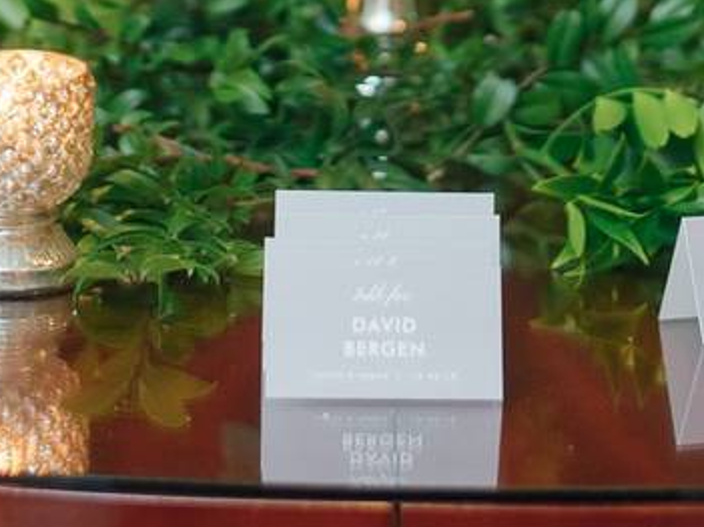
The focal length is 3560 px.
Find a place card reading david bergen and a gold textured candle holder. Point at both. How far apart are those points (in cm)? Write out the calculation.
Place card reading david bergen: at (382, 321), depth ≈ 134.6 cm
Gold textured candle holder: at (9, 165), depth ≈ 142.1 cm
Offset across the image ≈ 15.9 cm
Depth offset = 142.1 − 134.6 = 7.5 cm
Straight-line distance = √(offset across the image² + depth offset²) = √(15.9² + 7.5²) = 17.6 cm
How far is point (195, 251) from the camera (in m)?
1.461
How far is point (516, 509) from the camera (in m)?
1.244
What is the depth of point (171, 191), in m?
1.512
